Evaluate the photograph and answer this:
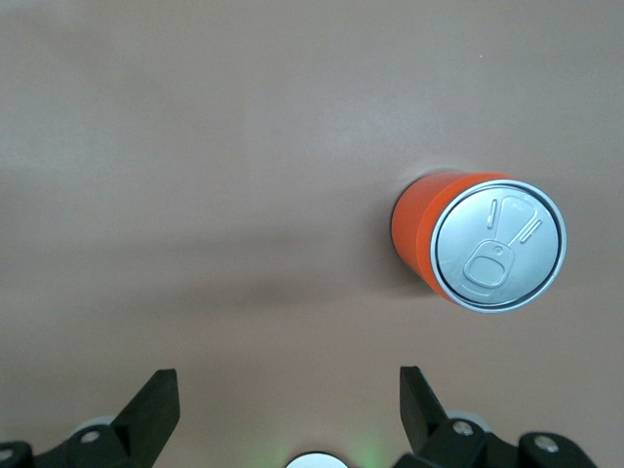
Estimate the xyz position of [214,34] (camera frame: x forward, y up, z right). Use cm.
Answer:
(60.7, 32.6, -16.1)

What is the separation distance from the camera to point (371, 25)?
60.1 centimetres

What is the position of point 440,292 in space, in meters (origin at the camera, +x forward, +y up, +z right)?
(0.486, -0.073, 0.162)

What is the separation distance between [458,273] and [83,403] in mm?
736

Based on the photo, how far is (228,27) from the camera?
605 millimetres

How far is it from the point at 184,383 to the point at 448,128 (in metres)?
0.666

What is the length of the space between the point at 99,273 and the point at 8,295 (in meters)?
0.181

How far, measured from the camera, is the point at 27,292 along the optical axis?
0.688 meters

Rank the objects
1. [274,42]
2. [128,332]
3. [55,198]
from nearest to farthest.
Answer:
[274,42] → [55,198] → [128,332]

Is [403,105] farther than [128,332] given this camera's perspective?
No

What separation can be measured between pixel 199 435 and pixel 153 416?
2.350 ft

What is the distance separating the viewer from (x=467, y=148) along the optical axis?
0.633 metres

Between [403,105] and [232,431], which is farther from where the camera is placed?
[232,431]

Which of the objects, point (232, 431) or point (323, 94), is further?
point (232, 431)

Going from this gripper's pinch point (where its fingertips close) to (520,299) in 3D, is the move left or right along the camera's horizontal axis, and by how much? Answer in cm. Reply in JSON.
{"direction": "right", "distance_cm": 26.9}

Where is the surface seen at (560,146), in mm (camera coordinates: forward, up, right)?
(630, 150, 414)

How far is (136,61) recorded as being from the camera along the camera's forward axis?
616 millimetres

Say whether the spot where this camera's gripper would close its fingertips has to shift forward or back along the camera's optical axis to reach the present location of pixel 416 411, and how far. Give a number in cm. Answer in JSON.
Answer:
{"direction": "back", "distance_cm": 4.0}

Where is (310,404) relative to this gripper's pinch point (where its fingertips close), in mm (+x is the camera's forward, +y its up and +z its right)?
(559, -265, 3)

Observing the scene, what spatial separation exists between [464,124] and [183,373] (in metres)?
0.677

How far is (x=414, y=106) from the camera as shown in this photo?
0.622 meters

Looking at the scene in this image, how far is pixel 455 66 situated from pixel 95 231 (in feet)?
2.226

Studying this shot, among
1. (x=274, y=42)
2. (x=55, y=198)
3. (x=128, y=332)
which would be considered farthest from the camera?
(x=128, y=332)

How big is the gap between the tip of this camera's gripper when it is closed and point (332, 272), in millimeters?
514

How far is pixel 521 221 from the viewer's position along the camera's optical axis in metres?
0.452

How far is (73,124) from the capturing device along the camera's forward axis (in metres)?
0.634

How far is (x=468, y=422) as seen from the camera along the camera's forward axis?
11.8 centimetres
